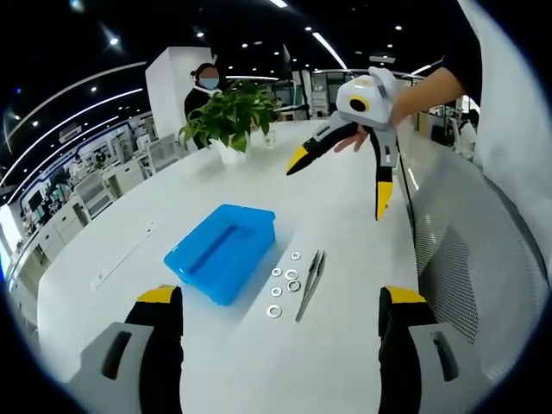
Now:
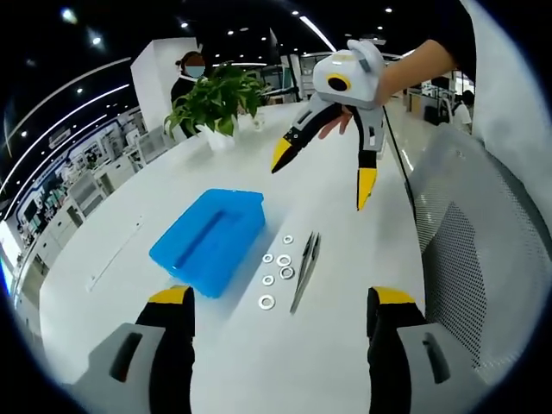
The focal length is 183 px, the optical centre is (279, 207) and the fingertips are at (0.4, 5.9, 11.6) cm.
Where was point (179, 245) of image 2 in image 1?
[193, 255]
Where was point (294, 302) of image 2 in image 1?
[299, 312]
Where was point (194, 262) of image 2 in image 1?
[206, 271]
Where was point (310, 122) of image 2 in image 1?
[327, 135]
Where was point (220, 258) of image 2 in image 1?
[234, 269]
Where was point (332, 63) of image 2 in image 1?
[354, 86]
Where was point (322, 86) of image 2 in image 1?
[343, 106]
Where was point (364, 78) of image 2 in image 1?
[381, 101]
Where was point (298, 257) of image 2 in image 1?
[305, 272]
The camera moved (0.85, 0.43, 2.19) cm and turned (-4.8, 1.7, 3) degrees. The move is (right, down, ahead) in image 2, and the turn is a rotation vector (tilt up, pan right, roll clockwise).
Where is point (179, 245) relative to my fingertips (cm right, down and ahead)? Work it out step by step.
Same point in image 1: (193, 255)
Lens distortion: too large to triangulate
Depth ≈ 26.1 cm
Right of the camera ≈ -16.3 cm
Down from the camera ≈ 6.1 cm
Offset = (right, down, depth) - fingertips = (-16.3, 6.1, 26.1) - (0.4, 5.9, 11.6) = (-16.7, 0.2, 14.5) cm
Between the fingers? no
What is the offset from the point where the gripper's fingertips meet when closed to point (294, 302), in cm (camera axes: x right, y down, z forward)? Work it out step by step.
Same point in image 1: (299, 312)
Lens distortion: too large to triangulate
Depth ≈ 18.6 cm
Right of the camera ≈ 1.6 cm
Down from the camera ≈ 10.7 cm
Offset = (right, down, depth) - fingertips = (1.6, 10.7, 18.6) - (0.4, 5.9, 11.6) = (1.2, 4.8, 7.0) cm
Between the fingers? no
